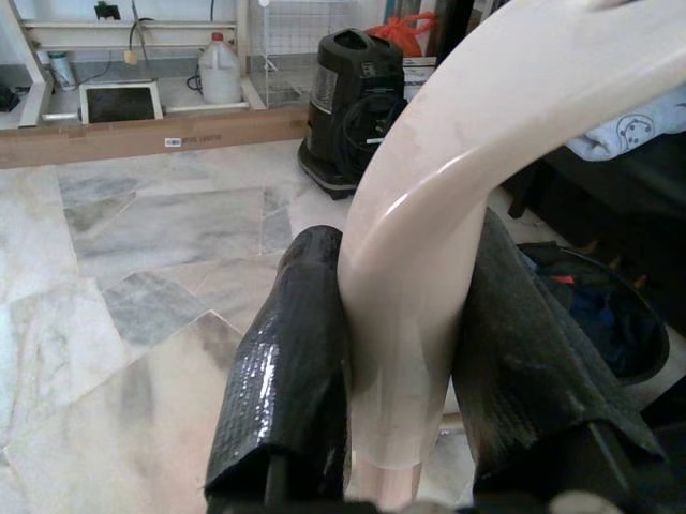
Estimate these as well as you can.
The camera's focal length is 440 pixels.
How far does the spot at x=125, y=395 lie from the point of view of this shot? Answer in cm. about 80 cm
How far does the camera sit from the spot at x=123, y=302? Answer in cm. about 95 cm
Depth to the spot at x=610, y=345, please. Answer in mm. about 718 mm
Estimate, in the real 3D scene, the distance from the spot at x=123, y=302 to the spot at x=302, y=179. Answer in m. about 0.65 m
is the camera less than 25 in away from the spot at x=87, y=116 no
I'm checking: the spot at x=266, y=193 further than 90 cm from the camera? yes
